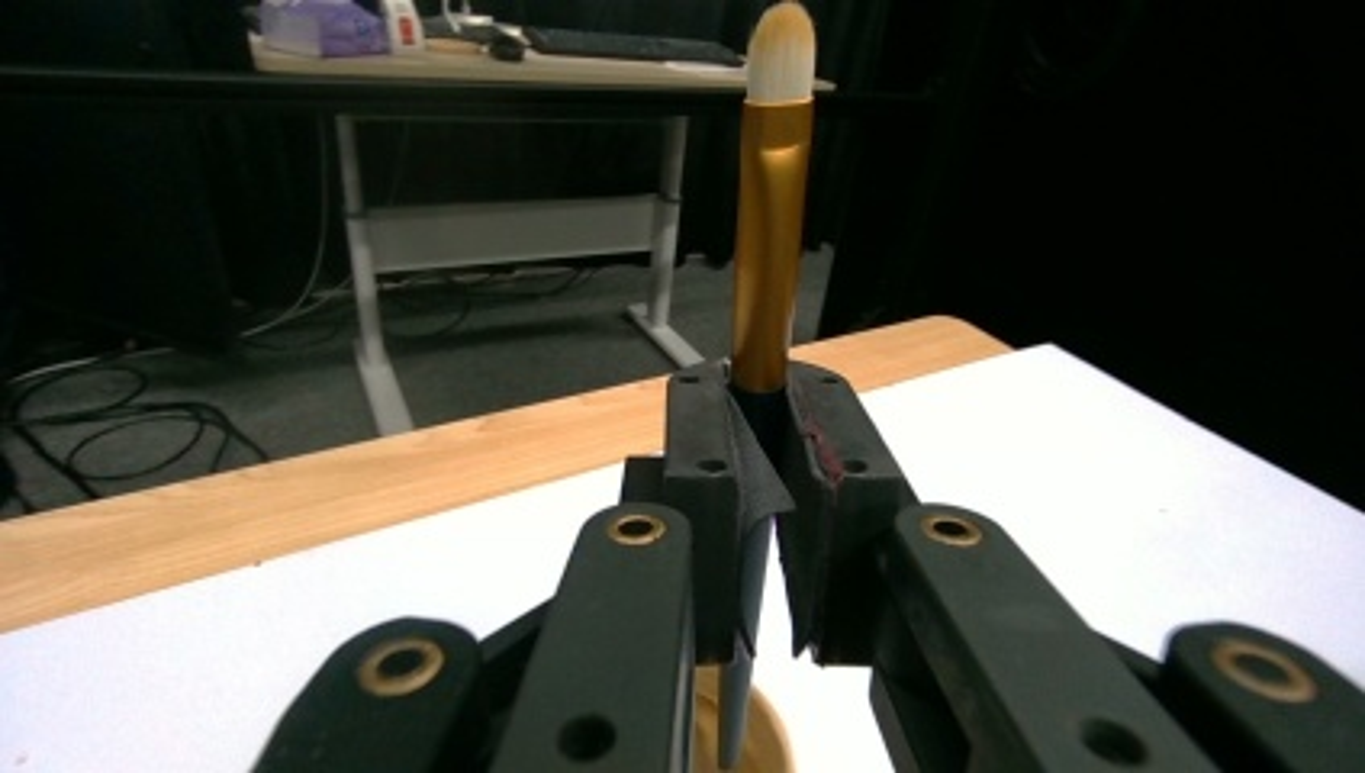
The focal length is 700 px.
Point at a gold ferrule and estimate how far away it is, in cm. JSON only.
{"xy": [774, 133], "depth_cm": 8.8}
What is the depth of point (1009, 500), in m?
0.413
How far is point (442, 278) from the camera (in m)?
2.126
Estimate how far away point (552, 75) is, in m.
1.056
